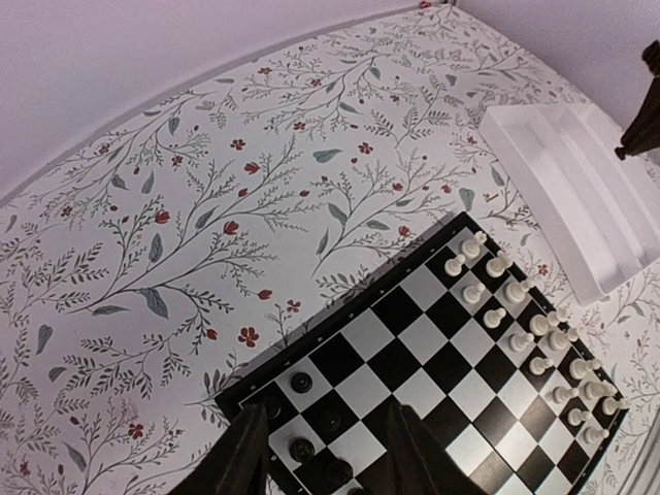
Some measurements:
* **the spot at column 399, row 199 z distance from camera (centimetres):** 35.2
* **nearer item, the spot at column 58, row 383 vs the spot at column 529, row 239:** spot at column 58, row 383
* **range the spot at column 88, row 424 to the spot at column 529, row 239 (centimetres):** 46.9
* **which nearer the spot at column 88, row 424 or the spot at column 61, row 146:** spot at column 88, row 424
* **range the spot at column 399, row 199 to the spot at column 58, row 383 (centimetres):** 37.9
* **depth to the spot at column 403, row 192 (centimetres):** 35.7
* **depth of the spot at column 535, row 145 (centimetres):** 40.9
